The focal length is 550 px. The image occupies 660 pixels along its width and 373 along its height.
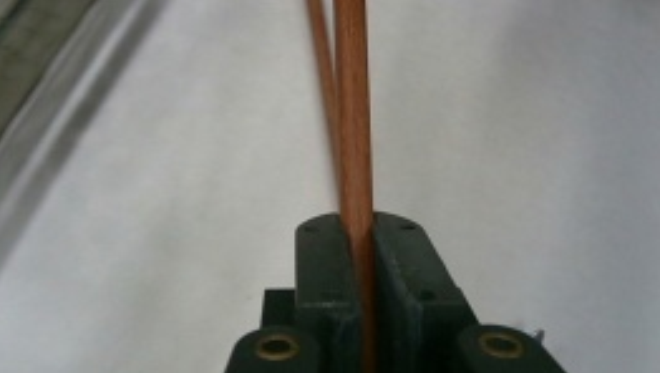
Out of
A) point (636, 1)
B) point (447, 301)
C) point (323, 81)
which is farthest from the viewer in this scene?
point (636, 1)

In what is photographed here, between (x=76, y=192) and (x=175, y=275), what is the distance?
0.044 m

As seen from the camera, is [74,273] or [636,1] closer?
[74,273]

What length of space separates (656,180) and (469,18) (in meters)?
0.091

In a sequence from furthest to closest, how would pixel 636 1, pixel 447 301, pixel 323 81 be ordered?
1. pixel 636 1
2. pixel 323 81
3. pixel 447 301

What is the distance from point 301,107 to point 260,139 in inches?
0.76

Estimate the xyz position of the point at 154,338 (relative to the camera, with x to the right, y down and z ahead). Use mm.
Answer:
(-54, 47, 162)

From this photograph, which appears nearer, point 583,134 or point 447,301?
point 447,301

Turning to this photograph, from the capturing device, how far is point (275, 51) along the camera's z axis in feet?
0.672

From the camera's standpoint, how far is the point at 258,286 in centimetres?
17.2

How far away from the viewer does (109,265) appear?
0.169m

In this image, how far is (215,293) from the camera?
0.170 metres

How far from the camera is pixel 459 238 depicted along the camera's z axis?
18.5 cm

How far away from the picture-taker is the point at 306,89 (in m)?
0.200

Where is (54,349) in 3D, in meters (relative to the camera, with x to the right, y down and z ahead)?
(-0.083, 0.049, 0.158)

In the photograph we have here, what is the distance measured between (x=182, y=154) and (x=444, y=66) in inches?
4.03

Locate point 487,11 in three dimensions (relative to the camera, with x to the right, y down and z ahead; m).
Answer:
(0.062, -0.069, 0.222)

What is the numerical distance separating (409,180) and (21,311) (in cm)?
13.2

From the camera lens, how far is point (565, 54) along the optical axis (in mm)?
217

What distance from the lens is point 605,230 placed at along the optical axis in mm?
191

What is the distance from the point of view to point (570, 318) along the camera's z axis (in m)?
0.178

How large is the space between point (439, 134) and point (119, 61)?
11.8 centimetres

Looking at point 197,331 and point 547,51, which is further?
point 547,51
